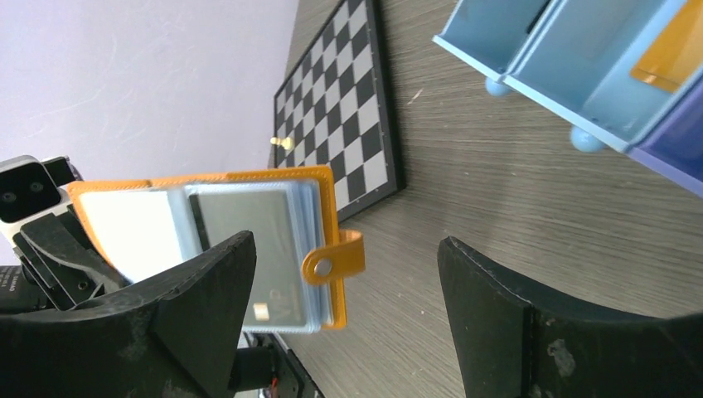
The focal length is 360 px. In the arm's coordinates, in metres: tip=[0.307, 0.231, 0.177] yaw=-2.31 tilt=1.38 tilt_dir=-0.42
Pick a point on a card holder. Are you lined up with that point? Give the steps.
Card holder: at (335, 261)
Going straight down, the gripper lands at: (556, 269)
Gap right in the picture ≈ -0.044 m
Gap up in the picture ≈ -0.001 m
Picture right, in the arm's axes = (cos(yaw), sin(yaw)) = (cos(-2.31), sin(-2.31)) = (-0.674, -0.739)
Picture up, in the arm's axes = (-sin(yaw), cos(yaw)) = (0.739, -0.674)
Move = gap right × picture right + gap up × picture up = -0.044 × (-0.674, -0.739) + (-0.001) × (0.739, -0.674) = (0.029, 0.033) m
New position = tip + move = (0.307, 0.231) + (0.029, 0.033) = (0.336, 0.264) m
Distance to move = √(0.029² + 0.033²) = 0.044 m
Lined up (within 0.02 m)? 0.044 ≥ 0.02, so no
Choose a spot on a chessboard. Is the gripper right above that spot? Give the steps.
Chessboard: at (332, 99)
Going straight down, the gripper lands at: (556, 269)
Gap right in the picture ≈ -0.242 m
Gap up in the picture ≈ 0.252 m
Picture right, in the arm's axes = (cos(yaw), sin(yaw)) = (cos(-2.31), sin(-2.31)) = (-0.674, -0.739)
Picture up, in the arm's axes = (-sin(yaw), cos(yaw)) = (0.739, -0.674)
Move = gap right × picture right + gap up × picture up = -0.242 × (-0.674, -0.739) + 0.252 × (0.739, -0.674) = (0.349, 0.009) m
New position = tip + move = (0.307, 0.231) + (0.349, 0.009) = (0.656, 0.240) m
Distance to move = √(0.349² + 0.009²) = 0.349 m
Lined up (within 0.02 m)? 0.349 ≥ 0.02, so no
